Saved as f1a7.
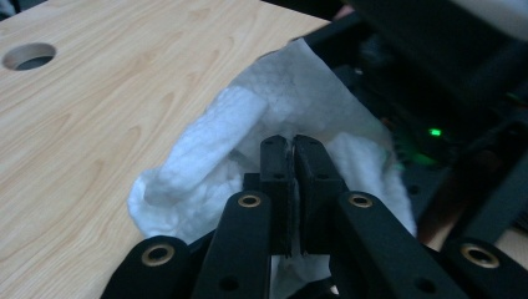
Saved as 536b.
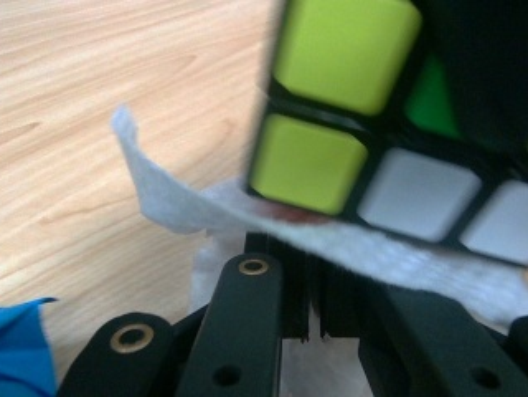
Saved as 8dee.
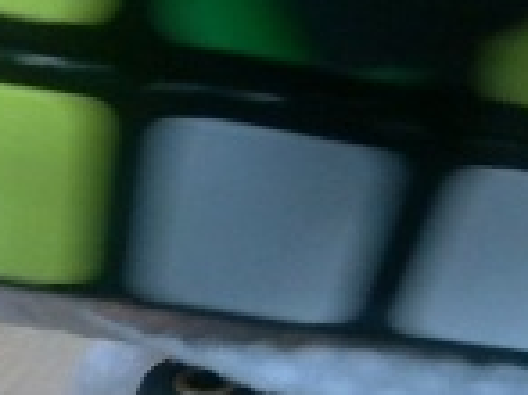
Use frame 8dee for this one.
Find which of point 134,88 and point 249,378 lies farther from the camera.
point 249,378
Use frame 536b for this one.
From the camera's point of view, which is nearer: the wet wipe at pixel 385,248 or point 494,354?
point 494,354
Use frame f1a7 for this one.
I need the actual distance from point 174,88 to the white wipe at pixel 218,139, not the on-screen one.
17 cm
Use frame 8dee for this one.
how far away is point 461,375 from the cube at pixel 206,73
5 cm
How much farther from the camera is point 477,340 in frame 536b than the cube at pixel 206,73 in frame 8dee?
2 cm
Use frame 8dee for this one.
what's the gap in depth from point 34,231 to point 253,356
4 cm
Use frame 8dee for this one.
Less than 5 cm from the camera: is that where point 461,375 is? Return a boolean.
false
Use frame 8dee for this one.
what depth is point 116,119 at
4 cm
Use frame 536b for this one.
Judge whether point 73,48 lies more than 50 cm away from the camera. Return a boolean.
false
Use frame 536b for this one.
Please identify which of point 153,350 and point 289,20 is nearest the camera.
point 289,20
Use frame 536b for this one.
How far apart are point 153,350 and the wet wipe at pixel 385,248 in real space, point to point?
5 cm
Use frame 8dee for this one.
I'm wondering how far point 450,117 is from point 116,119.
2 cm
